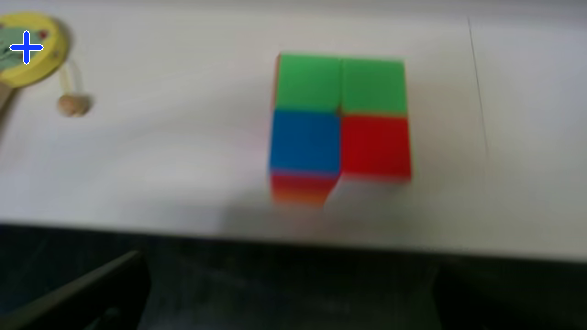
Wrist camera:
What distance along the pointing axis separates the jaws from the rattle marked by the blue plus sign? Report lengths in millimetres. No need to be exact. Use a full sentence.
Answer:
Only counting the approach direction, the rattle marked by the blue plus sign is forward of the fingertip plane by 105 mm.
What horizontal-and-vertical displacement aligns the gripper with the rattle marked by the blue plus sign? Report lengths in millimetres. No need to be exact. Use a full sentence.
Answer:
Pointing the fingers straight at the rattle marked by the blue plus sign calls for a shift of 152 mm to the left and 54 mm up.
